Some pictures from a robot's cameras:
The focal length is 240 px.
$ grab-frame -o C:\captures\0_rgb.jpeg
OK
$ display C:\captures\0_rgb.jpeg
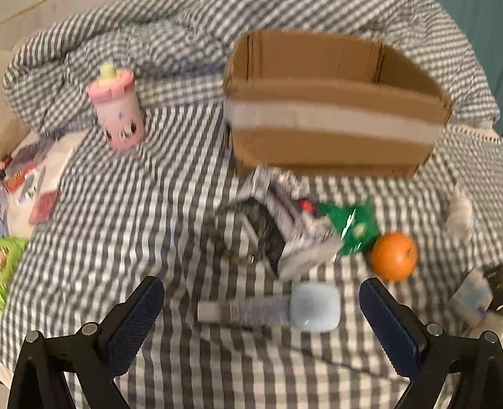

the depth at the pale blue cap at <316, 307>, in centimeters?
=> 19.2 cm
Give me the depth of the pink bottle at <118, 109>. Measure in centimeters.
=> 31.8 cm
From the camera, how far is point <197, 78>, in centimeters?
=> 40.1 cm
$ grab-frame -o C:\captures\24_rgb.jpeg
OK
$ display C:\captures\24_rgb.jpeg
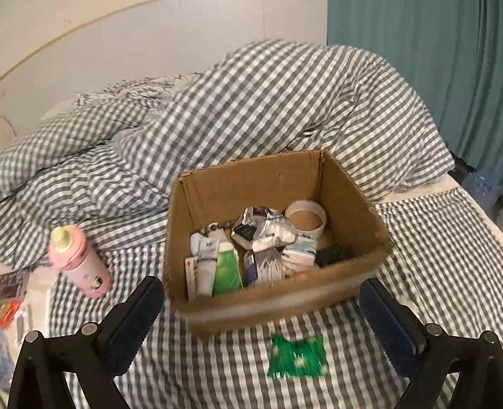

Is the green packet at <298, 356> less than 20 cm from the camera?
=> No
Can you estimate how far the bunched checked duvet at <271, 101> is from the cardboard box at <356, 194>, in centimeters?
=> 19.7 cm
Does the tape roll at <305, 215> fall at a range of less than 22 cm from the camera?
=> No
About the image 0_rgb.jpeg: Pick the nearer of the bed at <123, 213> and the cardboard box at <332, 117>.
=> The cardboard box
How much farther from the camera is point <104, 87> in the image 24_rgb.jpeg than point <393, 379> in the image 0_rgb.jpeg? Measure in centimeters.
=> 60.8 cm
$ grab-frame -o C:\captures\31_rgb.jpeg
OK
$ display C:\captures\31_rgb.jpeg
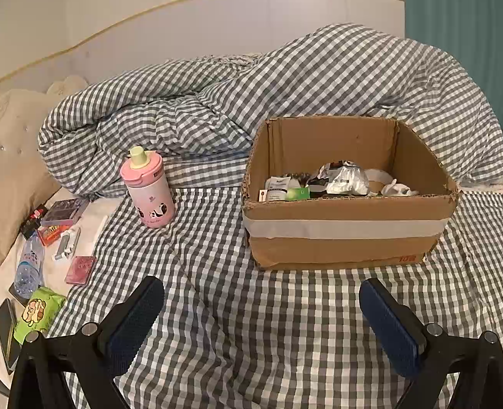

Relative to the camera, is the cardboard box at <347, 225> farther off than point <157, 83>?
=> No
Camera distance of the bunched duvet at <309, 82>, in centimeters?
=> 37.2 cm
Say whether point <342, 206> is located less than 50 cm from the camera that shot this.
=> Yes
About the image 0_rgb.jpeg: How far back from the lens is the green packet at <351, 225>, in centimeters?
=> 24.2 cm
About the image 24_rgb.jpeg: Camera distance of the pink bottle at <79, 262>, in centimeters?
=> 31.0 cm
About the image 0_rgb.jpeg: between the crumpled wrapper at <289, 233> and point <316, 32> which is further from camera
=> Point <316, 32>
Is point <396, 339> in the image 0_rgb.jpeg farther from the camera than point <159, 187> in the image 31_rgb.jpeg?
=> No
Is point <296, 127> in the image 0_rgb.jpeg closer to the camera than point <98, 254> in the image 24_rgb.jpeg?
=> Yes
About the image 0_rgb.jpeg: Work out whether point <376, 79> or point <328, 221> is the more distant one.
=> Point <376, 79>
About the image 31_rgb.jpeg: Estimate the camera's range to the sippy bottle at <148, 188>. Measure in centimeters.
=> 39.2 cm
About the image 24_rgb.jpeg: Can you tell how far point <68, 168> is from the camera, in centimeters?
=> 37.9 cm
